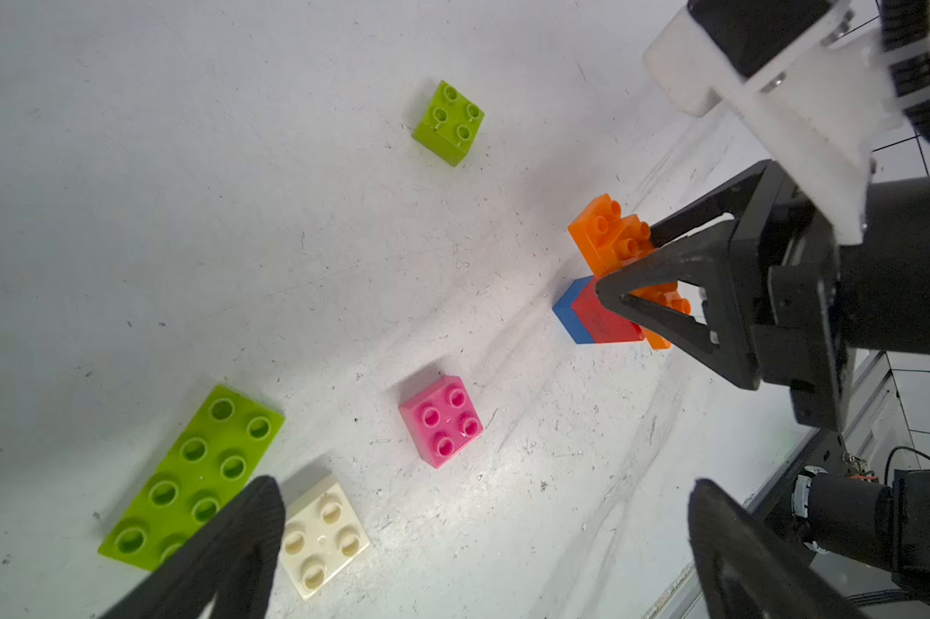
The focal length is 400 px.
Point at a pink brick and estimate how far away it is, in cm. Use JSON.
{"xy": [440, 414], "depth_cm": 19.7}
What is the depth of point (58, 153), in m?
0.158
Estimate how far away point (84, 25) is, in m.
0.168
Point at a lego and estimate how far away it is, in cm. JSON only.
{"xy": [208, 464], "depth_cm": 15.9}
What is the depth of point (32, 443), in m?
0.143
